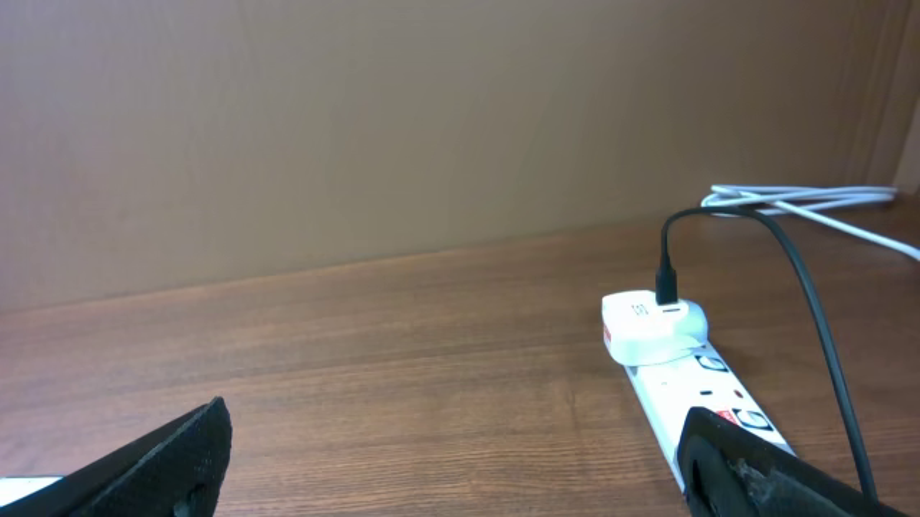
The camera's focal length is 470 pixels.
Are my fingertips within 130 millimeters of the white adapter near (656, 335)?
Options: Yes | No
No
